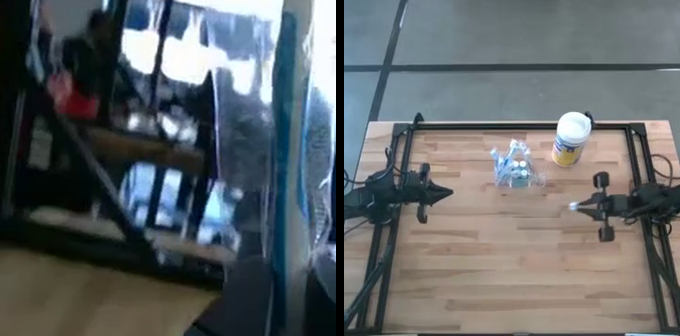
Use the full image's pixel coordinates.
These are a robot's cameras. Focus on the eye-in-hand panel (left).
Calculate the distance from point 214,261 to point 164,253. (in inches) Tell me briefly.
Estimated: 3.0 in.
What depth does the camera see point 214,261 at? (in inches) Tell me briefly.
It's about 29.4 in away.
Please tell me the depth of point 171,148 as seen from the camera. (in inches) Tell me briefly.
Depth: 68.1 in.
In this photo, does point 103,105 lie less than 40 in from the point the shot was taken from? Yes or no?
No
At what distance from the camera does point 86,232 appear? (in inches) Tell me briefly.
Looks like 30.7 in.
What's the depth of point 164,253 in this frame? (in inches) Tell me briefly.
That's 28.2 in.
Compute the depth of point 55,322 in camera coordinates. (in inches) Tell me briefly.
Looks like 22.0 in.
